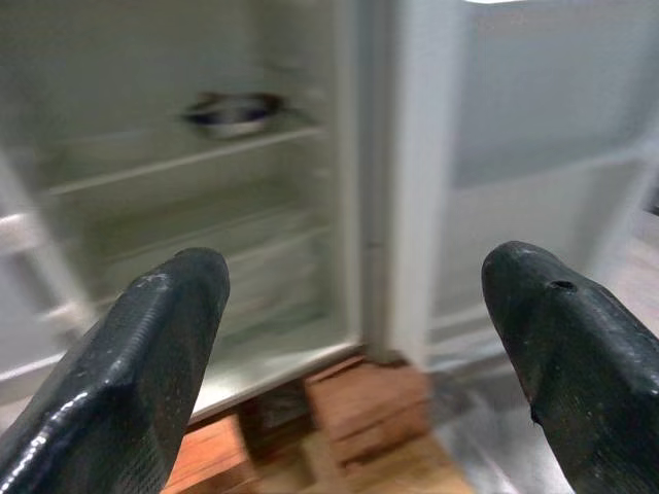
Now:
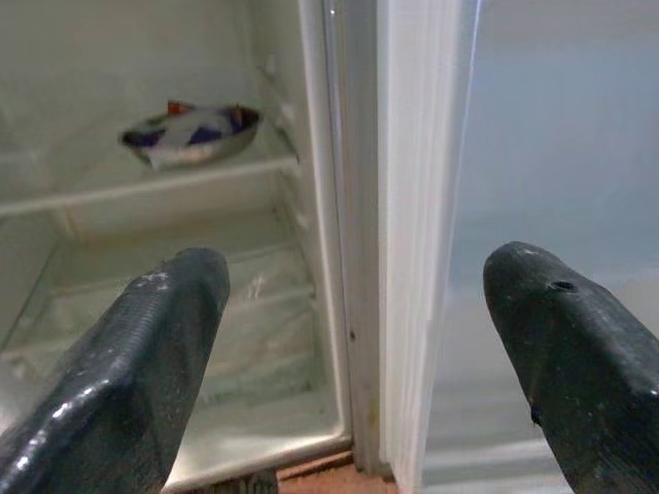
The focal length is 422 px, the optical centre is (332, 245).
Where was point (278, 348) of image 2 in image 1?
[299, 281]
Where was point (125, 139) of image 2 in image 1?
[192, 120]
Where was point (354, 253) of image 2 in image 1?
[374, 181]
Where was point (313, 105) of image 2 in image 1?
[348, 83]
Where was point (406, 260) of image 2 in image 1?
[420, 170]
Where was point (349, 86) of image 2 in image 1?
[376, 70]
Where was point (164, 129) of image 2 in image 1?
[217, 111]
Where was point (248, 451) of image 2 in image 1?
[285, 364]
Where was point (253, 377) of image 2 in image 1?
[280, 309]
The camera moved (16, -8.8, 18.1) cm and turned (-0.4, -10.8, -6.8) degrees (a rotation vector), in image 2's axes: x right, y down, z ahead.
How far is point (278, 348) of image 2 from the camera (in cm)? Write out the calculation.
In image 1: (299, 281)
Lens distortion: small
Corrected for the turn = (299, 281) rotated by (0.4, 10.8, 6.8) degrees = (375, 279)
Shift in x = 375 - 278 = 97 px
Pixels from centre = 375 - 332 = 43 px
Depth = (focal length * move right - pixels from centre * move ahead) / shift = (422 * 16 - 43 * 18.1) / 97 = (6752 - 778.3) / 97 = 5973.7 / 97 = 61.6 cm
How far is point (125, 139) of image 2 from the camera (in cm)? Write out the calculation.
In image 1: (192, 120)
Lens distortion: small
Corrected for the turn = (192, 120) rotated by (0.4, 10.8, 6.8) degrees = (291, 111)
Shift in x = 291 - 125 = 166 px
Pixels from centre = 291 - 332 = -41 px
Depth = (focal length * move right - pixels from centre * move ahead) / shift = (422 * 16 - (-41) * 18.1) / 166 = (6752 - (-742.1)) / 166 = 7494.1 / 166 = 45.1 cm
